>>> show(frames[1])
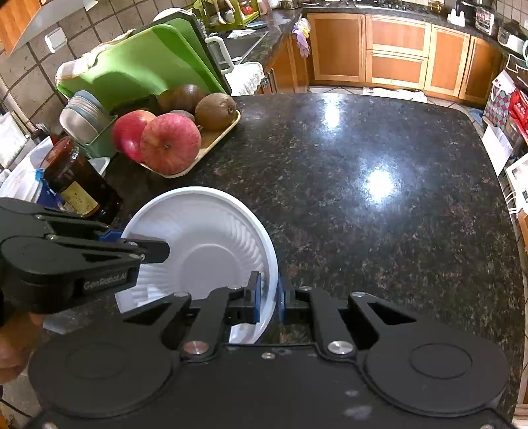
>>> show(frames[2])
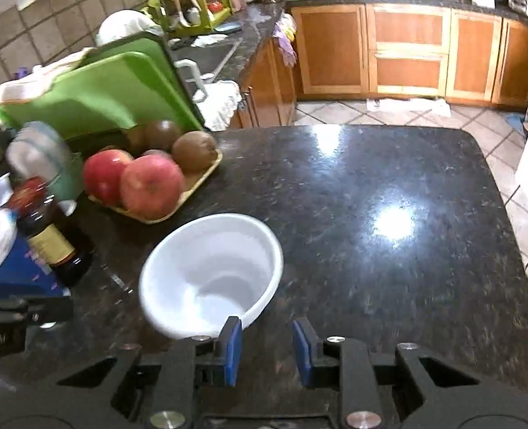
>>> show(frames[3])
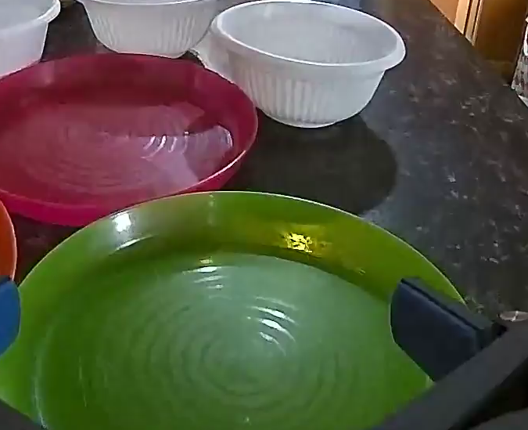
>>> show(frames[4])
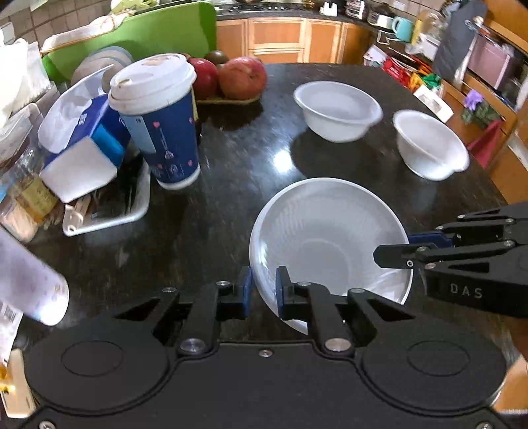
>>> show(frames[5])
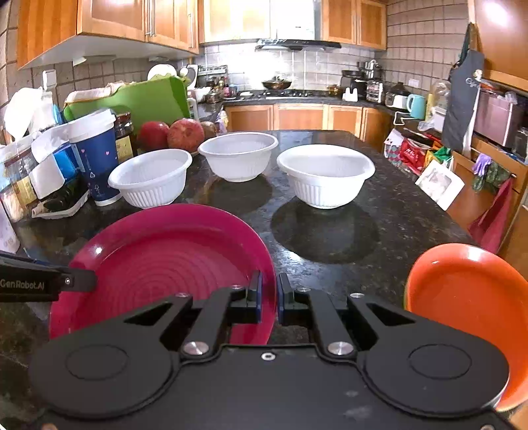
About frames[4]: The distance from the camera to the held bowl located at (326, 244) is 210 mm.
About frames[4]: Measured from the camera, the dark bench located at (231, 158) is 327 mm away.
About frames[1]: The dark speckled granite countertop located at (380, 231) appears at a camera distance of 222 mm.
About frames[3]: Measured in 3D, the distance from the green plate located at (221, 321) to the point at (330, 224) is 71 mm.
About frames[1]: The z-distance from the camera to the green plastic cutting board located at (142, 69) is 355 mm.
